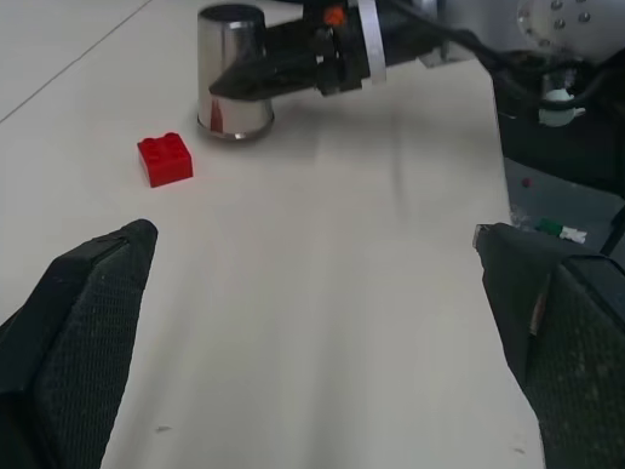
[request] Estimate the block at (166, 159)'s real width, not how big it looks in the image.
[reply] For the block at (166, 159), the width is 3.3 centimeters.
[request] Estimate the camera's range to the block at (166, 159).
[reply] The camera sees the block at (166, 159) at a depth of 33.8 centimeters.
